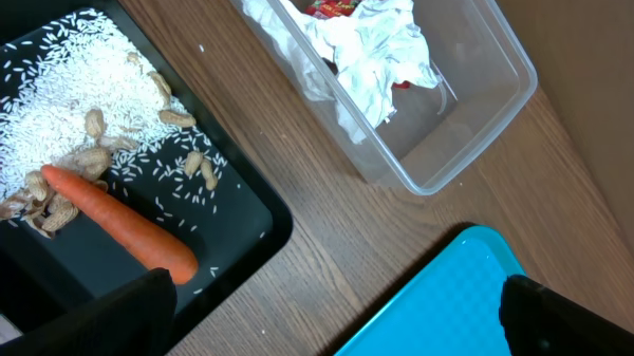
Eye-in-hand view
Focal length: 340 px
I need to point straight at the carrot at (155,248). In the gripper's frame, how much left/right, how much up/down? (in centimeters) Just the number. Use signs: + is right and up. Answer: (-14.2, -10.1)
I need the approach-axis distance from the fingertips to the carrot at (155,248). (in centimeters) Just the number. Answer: 13.8
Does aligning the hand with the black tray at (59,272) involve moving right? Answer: Nope
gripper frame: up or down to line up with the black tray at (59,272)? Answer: down
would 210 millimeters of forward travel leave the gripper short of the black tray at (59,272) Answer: Nope
